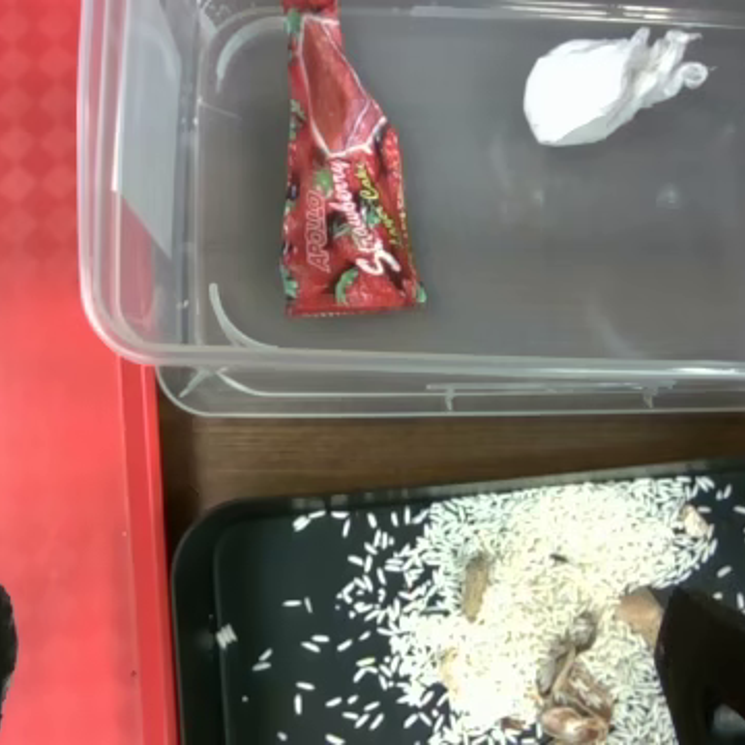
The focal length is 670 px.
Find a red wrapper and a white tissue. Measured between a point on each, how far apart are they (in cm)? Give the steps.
Red wrapper: at (342, 187), depth ≈ 26.7 cm
White tissue: at (603, 83), depth ≈ 26.0 cm
Offset across the image ≈ 10.9 cm
Depth offset = 26.7 - 26.0 = 0.7 cm
Distance = √(offset across the image² + depth offset²) = √(10.9² + 0.7²) = 10.9 cm
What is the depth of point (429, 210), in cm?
28.6
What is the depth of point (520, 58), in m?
0.300
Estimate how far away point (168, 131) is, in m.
0.247
